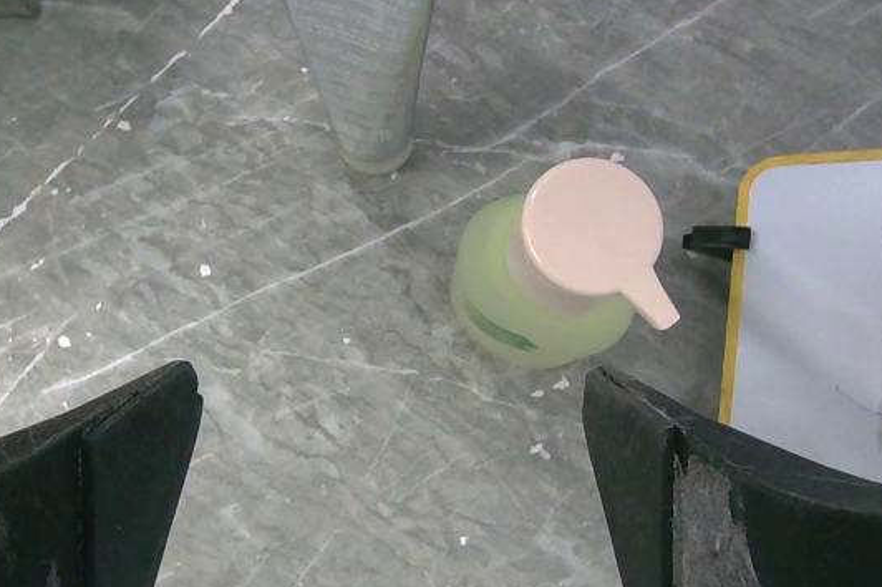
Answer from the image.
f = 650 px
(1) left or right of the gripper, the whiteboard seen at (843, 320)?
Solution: My answer: right.
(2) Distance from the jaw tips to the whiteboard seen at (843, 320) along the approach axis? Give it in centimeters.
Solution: Estimated 12.5 cm.
